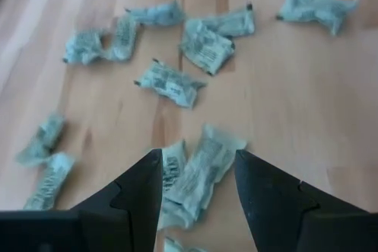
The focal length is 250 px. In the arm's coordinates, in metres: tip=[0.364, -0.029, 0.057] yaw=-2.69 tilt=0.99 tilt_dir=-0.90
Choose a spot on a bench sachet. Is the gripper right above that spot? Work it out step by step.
Bench sachet: at (199, 169)
Where the gripper would land: (220, 194)
Offset right in the picture ≈ -0.010 m
Offset up in the picture ≈ 0.012 m
Picture right, in the arm's axes = (cos(yaw), sin(yaw)) = (cos(-2.69), sin(-2.69)) = (-0.900, -0.436)
Picture up, in the arm's axes = (-sin(yaw), cos(yaw)) = (0.436, -0.900)
Move = offset right × picture right + offset up × picture up = -0.010 × (-0.900, -0.436) + 0.012 × (0.436, -0.900) = (0.014, -0.006) m
New position = tip + move = (0.364, -0.029) + (0.014, -0.006) = (0.378, -0.035) m
Distance to move = √(0.014² + (-0.006)²) = 0.015 m
Lined up (within 0.02 m)? 0.015 < 0.02, so yes
